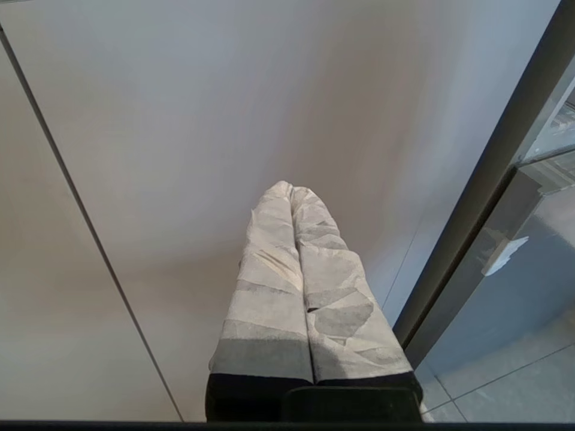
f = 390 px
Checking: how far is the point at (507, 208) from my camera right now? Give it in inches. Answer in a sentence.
Measured from the camera, the point at (507, 208) is 24.8 in away.
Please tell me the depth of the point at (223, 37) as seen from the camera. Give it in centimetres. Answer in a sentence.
Measured from the camera, the point at (223, 37) is 30.2 cm away.
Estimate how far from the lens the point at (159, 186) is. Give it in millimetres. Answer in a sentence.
Measured from the camera, the point at (159, 186) is 374 mm away.
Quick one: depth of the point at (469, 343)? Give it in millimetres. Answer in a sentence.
The distance between the lens and the point at (469, 343) is 1075 mm.
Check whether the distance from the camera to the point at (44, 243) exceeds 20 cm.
yes
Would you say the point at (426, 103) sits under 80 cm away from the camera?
yes
